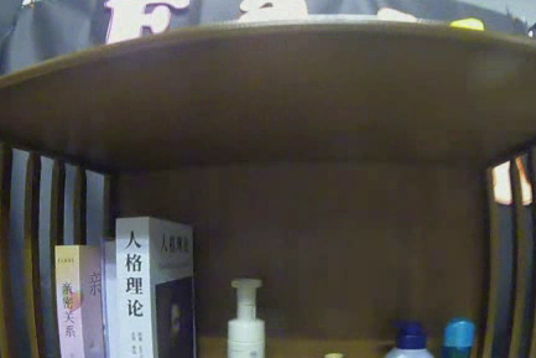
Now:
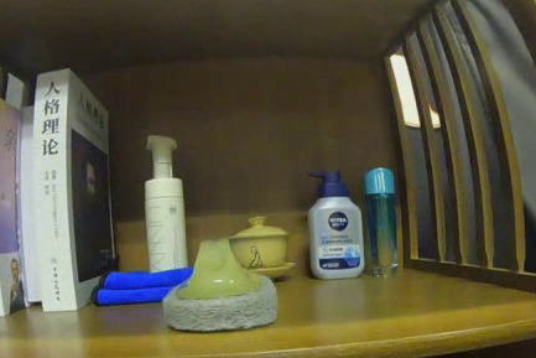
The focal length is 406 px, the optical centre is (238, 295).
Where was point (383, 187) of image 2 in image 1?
[461, 341]
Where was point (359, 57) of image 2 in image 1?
[460, 165]
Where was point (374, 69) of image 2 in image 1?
[474, 178]
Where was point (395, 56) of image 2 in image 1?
[499, 169]
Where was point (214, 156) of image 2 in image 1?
[298, 276]
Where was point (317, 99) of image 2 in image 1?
[410, 217]
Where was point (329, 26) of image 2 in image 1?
[430, 144]
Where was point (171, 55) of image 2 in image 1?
[259, 159]
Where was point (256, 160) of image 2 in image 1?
[342, 284]
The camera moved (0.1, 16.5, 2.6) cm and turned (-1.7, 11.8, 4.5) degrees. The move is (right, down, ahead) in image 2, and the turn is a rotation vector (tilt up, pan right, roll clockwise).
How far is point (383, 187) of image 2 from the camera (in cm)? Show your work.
Same point in image 1: (461, 341)
Lens distortion: too large to triangulate
Depth by eye ~ 42.4 cm
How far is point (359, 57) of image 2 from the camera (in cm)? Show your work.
Same point in image 1: (460, 165)
Lens distortion: too large to triangulate
Depth by eye ~ 47.4 cm
